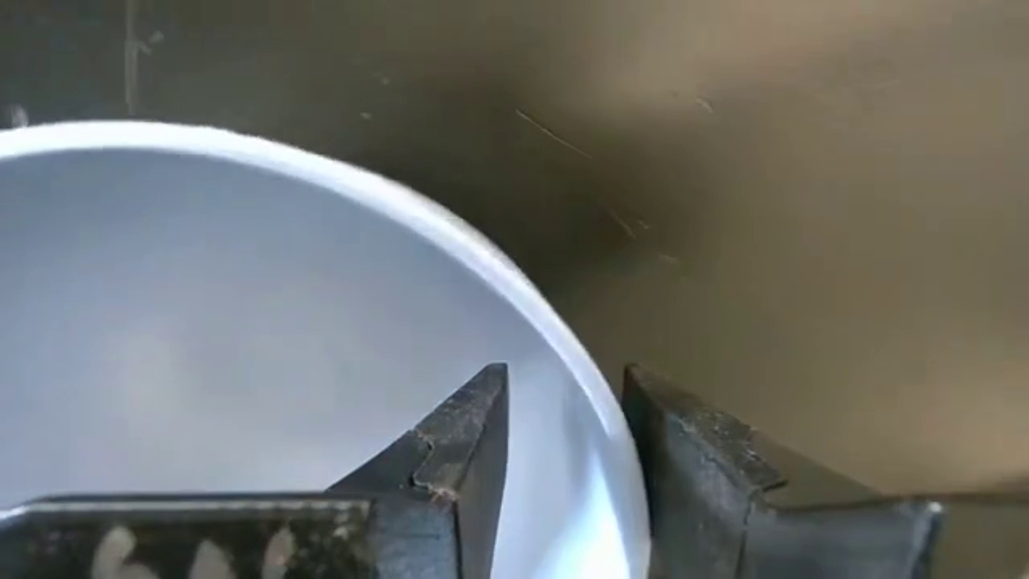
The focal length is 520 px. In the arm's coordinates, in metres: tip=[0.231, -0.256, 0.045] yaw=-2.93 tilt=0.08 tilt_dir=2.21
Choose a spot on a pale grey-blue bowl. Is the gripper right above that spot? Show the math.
Pale grey-blue bowl: pixel (243, 324)
Where the gripper would land: (547, 285)
Gap right in the picture: about -0.078 m
Gap up in the picture: about 0.003 m
Picture right, in the arm's axes = (cos(yaw), sin(yaw)) = (cos(-2.93), sin(-2.93)) = (-0.978, -0.210)
Picture up, in the arm's axes = (-sin(yaw), cos(yaw)) = (0.210, -0.978)
Move = gap right * picture right + gap up * picture up = -0.078 * (-0.978, -0.210) + 0.003 * (0.210, -0.978) = (0.077, 0.013) m
Target = tip + move = (0.231, -0.256) + (0.077, 0.013) = (0.308, -0.243) m
Length of the move = sqrt(0.077^2 + 0.013^2) = 0.078 m
Lined up (within 0.02 m)? 0.078 >= 0.02, so no
